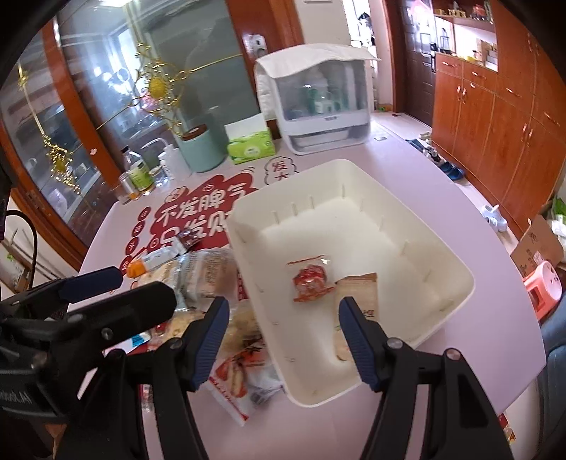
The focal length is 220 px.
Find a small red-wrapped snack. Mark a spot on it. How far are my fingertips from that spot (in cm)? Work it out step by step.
Where the fingertips would meet: at (285, 303), depth ≈ 12.9 cm
Small red-wrapped snack: at (311, 283), depth ≈ 28.3 cm
Forward = object depth − fingertip depth = 28.3 − 12.9 = 15.4 cm
Right of the fingertips ≈ 3.6 cm
Down from the fingertips ≈ 1.7 cm
Straight-line distance = √(forward² + right² + down²) = √(15.4² + 3.6² + 1.7²) = 15.9 cm
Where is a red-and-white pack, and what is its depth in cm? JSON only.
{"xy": [241, 375], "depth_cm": 20.7}
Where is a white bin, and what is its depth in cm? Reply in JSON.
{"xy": [460, 283], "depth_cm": 19.5}
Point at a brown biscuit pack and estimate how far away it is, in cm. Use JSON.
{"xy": [359, 287], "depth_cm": 28.2}
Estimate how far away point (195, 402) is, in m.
0.228
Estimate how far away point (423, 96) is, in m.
1.839
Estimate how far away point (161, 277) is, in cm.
32.6
